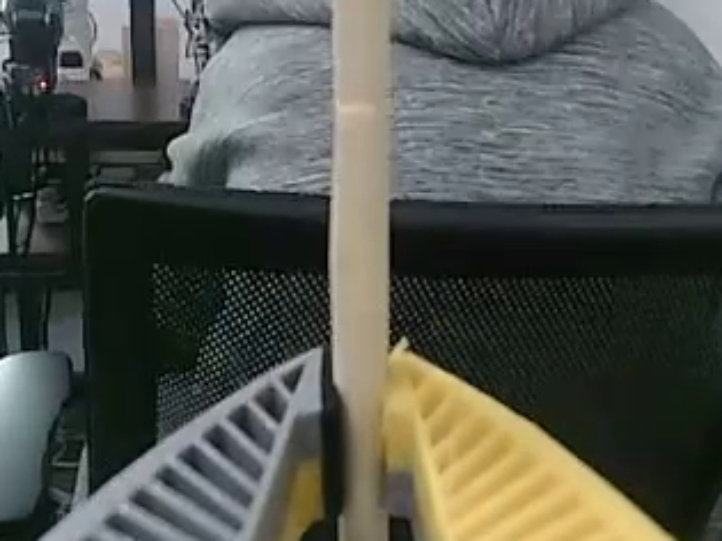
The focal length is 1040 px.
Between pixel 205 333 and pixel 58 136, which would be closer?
pixel 205 333

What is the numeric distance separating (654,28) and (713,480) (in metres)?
0.338

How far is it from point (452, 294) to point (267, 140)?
266 mm

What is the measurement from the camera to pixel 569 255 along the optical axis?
1.584ft

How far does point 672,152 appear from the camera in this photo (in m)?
0.732

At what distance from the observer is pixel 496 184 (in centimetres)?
67.6

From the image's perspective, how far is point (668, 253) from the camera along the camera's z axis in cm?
49.4

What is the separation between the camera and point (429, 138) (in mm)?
685

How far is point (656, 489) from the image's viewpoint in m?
0.653

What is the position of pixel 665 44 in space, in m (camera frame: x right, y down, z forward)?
(0.233, -0.172, 0.777)

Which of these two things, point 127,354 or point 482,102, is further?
point 482,102

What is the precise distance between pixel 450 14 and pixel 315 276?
0.314 meters

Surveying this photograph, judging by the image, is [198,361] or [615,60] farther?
[615,60]

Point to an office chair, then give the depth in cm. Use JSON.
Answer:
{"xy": [613, 315], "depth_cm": 53.4}

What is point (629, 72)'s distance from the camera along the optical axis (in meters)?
0.746

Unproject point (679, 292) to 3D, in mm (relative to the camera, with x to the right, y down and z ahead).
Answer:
(164, 11, 533)

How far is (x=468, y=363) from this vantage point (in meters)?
0.534

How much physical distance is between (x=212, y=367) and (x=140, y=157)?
2.469 feet
